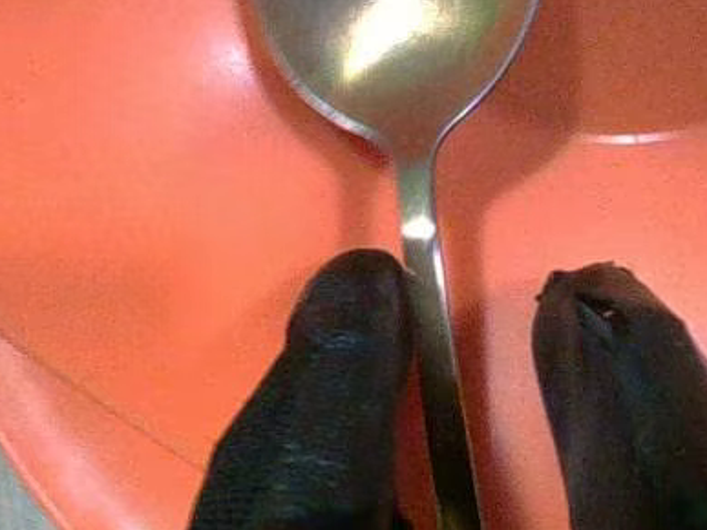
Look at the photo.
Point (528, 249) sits 111 millimeters from the camera.
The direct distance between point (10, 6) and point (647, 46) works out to 94 millimeters.
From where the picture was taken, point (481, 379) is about 109 millimeters away.
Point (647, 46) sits 107 millimeters from the camera.
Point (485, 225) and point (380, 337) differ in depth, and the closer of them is point (380, 337).
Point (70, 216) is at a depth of 113 millimeters.
